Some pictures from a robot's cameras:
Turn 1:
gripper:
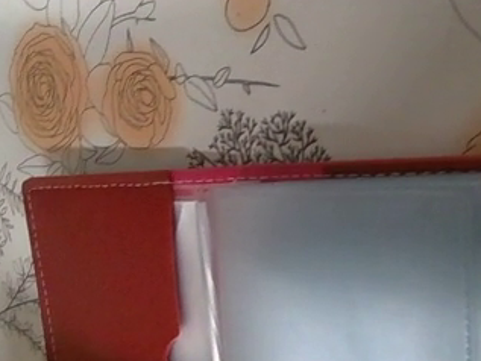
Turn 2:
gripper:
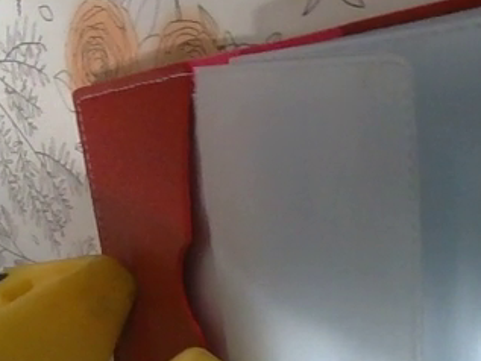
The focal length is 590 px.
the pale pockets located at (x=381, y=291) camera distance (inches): 3.9
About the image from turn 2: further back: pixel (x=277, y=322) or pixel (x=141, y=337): pixel (x=141, y=337)
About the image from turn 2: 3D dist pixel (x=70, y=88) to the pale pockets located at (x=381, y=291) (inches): 5.1
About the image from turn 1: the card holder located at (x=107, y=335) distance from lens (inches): 6.4
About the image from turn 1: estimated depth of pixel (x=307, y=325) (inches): 4.5
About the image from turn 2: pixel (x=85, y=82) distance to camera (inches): 7.3
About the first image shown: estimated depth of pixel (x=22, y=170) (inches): 7.8
